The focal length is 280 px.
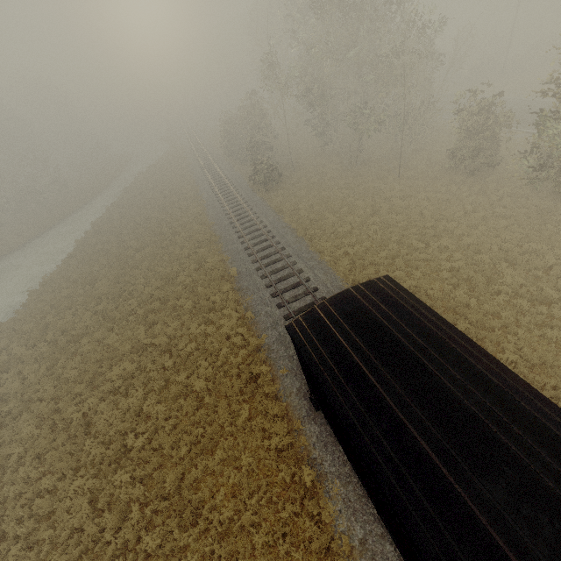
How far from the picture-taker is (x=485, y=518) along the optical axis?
13.3 ft

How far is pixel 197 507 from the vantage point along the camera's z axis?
994cm

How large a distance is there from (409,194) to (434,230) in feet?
17.5

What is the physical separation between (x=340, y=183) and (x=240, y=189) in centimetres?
1056

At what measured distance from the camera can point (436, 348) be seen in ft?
20.2

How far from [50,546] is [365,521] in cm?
1116

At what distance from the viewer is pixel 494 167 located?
20.8 metres

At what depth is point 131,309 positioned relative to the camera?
64.6 ft

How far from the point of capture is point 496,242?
609 inches

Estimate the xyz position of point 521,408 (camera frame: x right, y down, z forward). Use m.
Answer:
(4.30, 2.27, 5.00)

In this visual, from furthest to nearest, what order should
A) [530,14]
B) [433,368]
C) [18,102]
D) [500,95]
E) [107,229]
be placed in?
[18,102] → [530,14] → [107,229] → [500,95] → [433,368]

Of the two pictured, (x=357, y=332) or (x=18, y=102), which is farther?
(x=18, y=102)

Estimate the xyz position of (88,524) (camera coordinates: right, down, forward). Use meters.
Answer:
(-6.93, 8.79, 10.10)

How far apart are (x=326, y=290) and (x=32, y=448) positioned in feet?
52.0

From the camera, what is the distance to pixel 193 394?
12.9 metres

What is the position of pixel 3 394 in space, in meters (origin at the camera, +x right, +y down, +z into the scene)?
(-15.90, 6.58, 16.12)

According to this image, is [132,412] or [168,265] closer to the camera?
[132,412]

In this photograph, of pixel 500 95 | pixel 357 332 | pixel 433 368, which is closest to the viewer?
pixel 433 368

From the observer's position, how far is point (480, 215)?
17.5 meters

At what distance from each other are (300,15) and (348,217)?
655 inches

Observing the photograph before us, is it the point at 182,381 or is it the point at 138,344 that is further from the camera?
the point at 138,344
